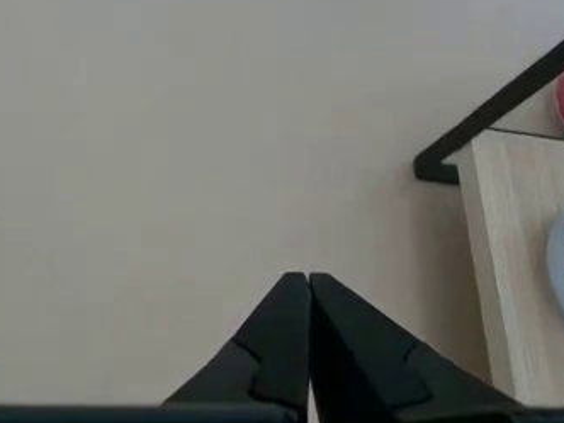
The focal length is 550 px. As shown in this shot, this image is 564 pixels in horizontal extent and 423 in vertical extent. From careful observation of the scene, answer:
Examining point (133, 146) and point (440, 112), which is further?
point (440, 112)

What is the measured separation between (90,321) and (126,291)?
1.7 centimetres

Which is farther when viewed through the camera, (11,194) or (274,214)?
(274,214)

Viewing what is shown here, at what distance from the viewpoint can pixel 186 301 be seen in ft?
0.714

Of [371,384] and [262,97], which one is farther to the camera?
[262,97]

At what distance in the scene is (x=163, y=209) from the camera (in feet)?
0.748

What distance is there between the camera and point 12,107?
0.725 ft

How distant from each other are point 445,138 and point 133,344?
165mm

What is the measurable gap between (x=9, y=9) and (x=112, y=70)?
0.171 ft

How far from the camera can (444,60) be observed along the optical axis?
0.317 m

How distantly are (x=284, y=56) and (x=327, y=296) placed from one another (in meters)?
0.208

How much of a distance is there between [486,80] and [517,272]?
0.455 feet

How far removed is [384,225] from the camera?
0.262 metres

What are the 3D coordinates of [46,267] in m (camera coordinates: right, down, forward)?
(-0.089, 0.021, 0.204)

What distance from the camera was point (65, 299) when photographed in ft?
0.665

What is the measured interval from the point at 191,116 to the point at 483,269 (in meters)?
0.142

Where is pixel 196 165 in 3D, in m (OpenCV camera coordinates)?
(-0.038, -0.020, 0.241)

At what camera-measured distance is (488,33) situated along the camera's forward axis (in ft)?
1.109

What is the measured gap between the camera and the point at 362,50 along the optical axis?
29.9 centimetres

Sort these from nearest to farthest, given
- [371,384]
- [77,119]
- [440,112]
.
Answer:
[371,384]
[77,119]
[440,112]

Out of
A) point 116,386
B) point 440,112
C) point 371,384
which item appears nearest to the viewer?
point 371,384

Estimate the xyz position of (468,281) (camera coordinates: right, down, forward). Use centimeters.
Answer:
(8.9, 3.3, 26.8)

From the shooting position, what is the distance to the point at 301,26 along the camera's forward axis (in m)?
0.290
